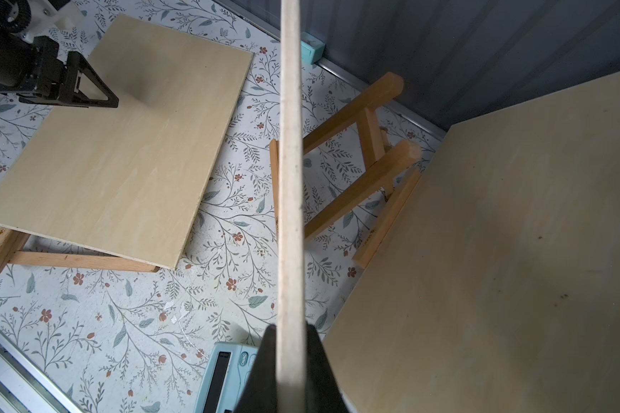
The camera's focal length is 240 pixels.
[request] Judging by the image, how wide do you think the board at [103, 183] is in inches?
[reply] 11.7 inches
[request] How long is the board at [103, 183] physically in inches?
[reply] 17.0 inches
[request] Depth estimate for the blue calculator, please. Measure in inches.
[reply] 13.7 inches
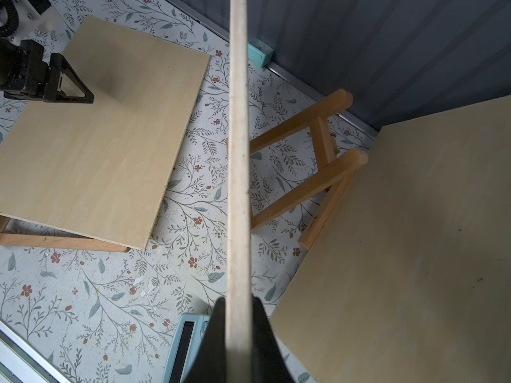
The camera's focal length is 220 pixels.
[request] Depth estimate for the board at [77, 173], please. Measure in inches.
[reply] 15.3 inches
